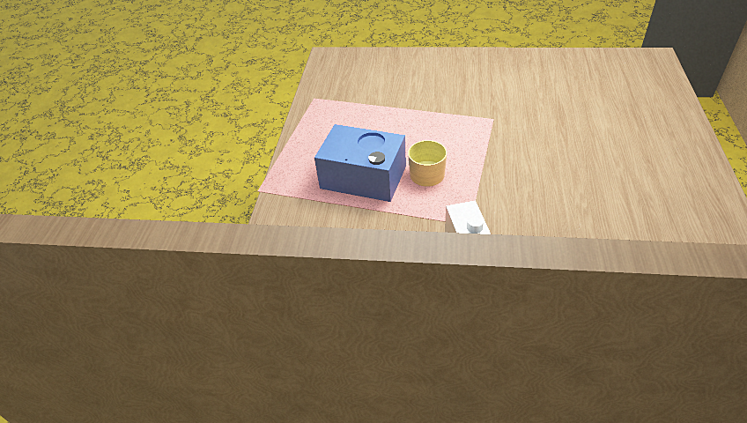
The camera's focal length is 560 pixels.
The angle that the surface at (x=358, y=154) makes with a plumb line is 90°.
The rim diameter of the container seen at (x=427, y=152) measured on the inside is 2.7 inches.
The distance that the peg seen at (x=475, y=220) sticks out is 0.6 inches.
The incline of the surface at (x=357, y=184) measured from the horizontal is 90°.
